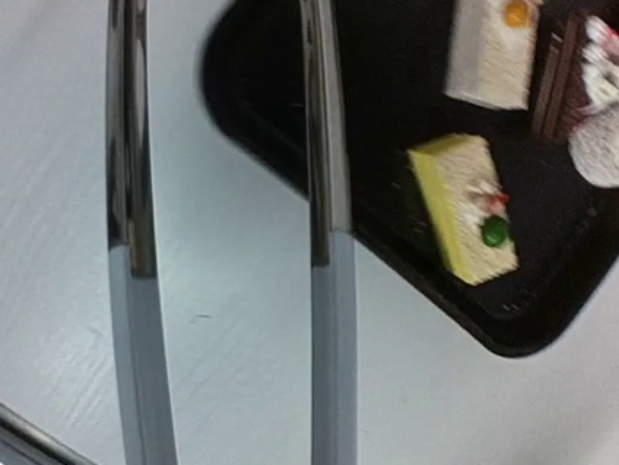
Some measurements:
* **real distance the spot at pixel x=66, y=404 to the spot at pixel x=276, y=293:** 13.3 cm
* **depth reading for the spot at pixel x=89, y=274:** 22.9 cm
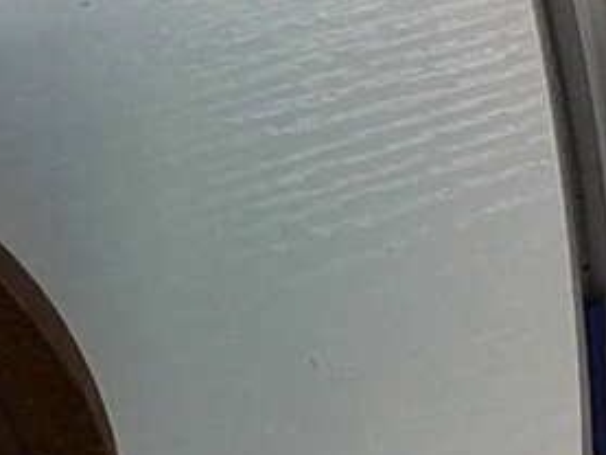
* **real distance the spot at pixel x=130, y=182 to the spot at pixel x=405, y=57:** 4.0 cm
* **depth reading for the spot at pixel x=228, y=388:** 10.2 cm
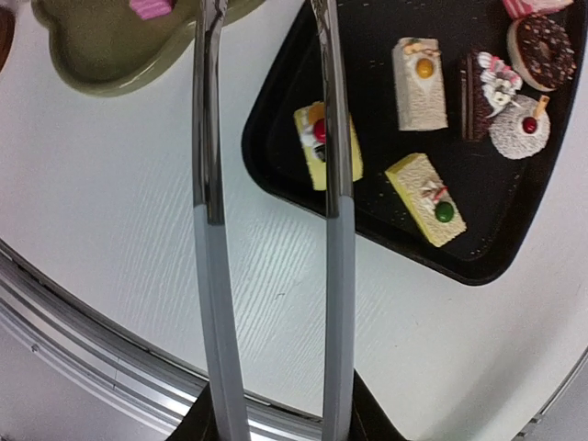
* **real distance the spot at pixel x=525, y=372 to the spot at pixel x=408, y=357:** 16.6 cm
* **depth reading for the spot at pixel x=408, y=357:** 26.7 cm
